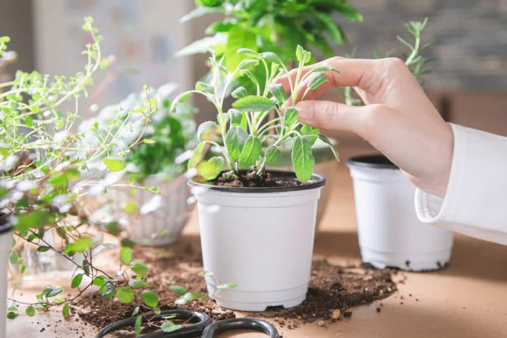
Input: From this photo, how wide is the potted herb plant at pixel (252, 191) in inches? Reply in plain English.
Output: That'd be about 4.6 inches.
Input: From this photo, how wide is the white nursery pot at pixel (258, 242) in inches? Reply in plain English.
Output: That'd be about 4.8 inches.
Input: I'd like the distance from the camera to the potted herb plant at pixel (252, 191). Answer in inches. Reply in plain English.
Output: Somewhere near 26.4 inches.
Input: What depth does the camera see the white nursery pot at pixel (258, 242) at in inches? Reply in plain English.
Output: The camera is 26.8 inches from the white nursery pot at pixel (258, 242).
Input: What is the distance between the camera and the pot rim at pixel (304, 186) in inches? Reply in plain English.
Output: I'd say 26.7 inches.
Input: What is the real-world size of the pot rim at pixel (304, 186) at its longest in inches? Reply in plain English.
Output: Approximately 4.6 inches.
